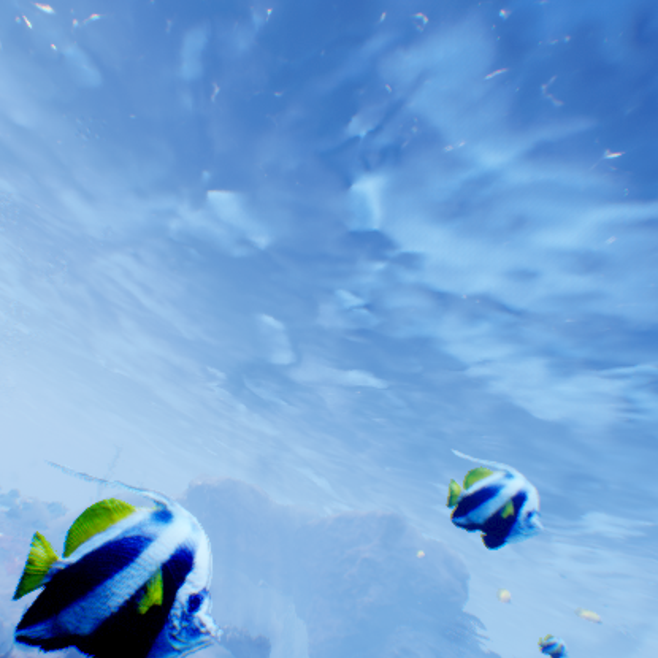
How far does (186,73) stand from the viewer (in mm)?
11453

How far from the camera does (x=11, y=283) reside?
24946 mm

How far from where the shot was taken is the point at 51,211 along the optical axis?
58.8 ft

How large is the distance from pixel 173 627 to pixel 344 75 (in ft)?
35.4

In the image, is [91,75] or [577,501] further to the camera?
[577,501]

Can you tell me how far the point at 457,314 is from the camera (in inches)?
584

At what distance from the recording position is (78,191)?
53.5 ft

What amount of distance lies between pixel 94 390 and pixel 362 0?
3471 centimetres

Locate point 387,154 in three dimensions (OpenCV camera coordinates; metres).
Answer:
(1.13, -3.56, 11.44)

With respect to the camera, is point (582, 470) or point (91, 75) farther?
point (582, 470)

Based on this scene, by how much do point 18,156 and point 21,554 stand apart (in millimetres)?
14771

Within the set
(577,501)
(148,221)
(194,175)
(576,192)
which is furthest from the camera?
(577,501)

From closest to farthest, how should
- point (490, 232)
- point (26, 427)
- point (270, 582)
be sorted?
point (490, 232), point (270, 582), point (26, 427)

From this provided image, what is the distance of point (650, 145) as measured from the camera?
9641mm

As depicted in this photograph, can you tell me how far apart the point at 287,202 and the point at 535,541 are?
2378 cm

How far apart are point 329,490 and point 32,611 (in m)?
35.8

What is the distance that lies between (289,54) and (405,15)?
7.56 feet

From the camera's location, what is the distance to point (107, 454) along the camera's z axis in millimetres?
61210

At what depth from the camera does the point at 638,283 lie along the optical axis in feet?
39.2

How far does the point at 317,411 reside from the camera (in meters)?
24.0

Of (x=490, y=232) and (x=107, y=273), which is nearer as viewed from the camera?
(x=490, y=232)

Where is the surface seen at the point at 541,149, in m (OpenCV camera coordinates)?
(3.76, -3.16, 10.30)

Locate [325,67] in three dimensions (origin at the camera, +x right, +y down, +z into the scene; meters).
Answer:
(-0.15, -4.85, 10.34)
